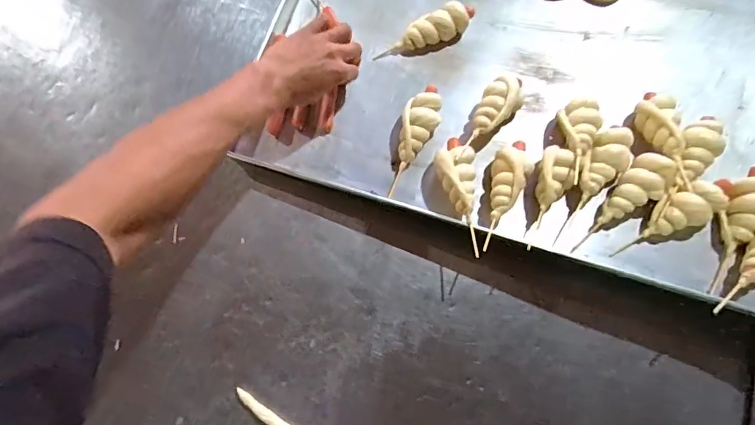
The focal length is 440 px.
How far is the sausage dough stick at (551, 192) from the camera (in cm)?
50.3
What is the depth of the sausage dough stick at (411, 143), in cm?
53.5
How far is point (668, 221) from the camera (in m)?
0.478
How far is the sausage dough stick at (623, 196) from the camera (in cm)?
49.7
